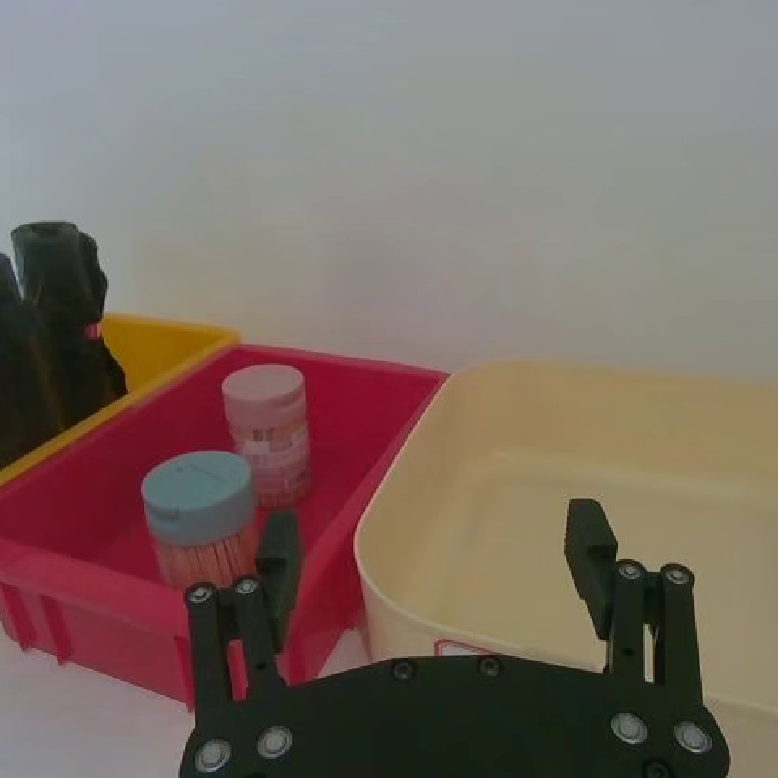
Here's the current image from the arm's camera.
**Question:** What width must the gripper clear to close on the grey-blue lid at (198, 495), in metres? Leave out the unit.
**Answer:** 0.046

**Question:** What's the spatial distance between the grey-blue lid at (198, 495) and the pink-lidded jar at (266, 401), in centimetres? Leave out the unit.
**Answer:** 9.6

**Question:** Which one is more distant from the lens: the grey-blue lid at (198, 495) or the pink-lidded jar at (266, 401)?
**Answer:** pink-lidded jar

